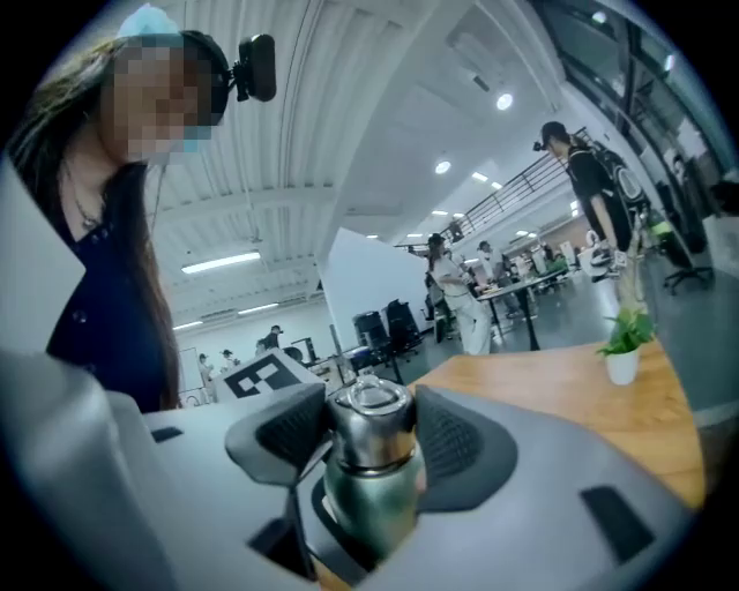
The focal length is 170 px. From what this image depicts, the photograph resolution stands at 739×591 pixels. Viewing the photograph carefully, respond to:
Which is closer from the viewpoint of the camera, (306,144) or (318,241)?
(306,144)

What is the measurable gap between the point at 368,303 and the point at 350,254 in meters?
1.09

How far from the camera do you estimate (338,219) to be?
230.1 centimetres

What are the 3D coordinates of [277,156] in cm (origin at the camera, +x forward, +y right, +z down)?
(130.6, -90.9, -138.4)

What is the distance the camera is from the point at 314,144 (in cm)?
133.3

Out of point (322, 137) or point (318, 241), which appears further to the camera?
point (318, 241)

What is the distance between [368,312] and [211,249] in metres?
2.90

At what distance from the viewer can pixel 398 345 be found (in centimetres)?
332.2

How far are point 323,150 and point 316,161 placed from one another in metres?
0.14

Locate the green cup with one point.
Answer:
(373,503)

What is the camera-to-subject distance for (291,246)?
2.87 metres

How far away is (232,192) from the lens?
142.7cm

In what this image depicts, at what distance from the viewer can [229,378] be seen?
105 mm

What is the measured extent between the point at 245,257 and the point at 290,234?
0.78 meters

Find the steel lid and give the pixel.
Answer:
[371,425]

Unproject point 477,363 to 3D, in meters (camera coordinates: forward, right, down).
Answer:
(0.791, 0.551, 0.338)

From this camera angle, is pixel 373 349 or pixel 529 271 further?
pixel 373 349

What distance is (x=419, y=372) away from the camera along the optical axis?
2317 millimetres

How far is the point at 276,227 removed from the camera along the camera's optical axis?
2.29 metres
